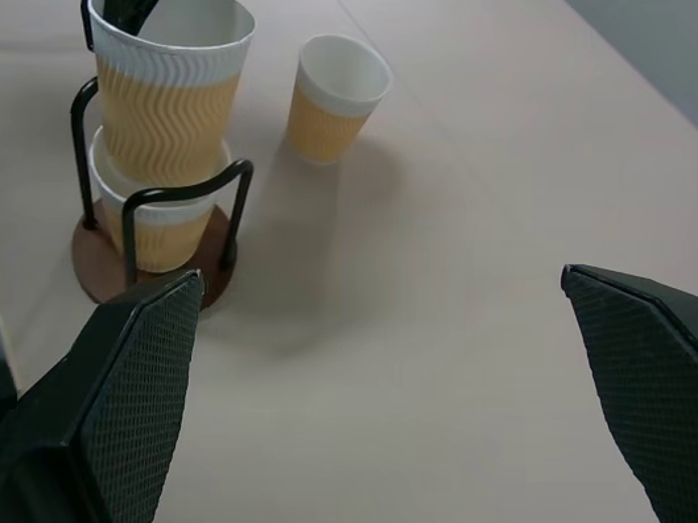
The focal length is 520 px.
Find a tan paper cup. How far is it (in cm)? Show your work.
Position in the image: (168, 79)
Opposite edges: (100, 91), (239, 75)
Span in pixels = sqrt((239 - 100)**2 + (91 - 75)**2) = 140 px
Real span ~ 6.1 cm
Distance = focal length * real span / span in pixels = 520 * 6.1 / 140 = 22.7 cm
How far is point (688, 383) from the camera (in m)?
0.068
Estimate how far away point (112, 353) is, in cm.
6.8
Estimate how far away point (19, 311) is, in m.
0.302
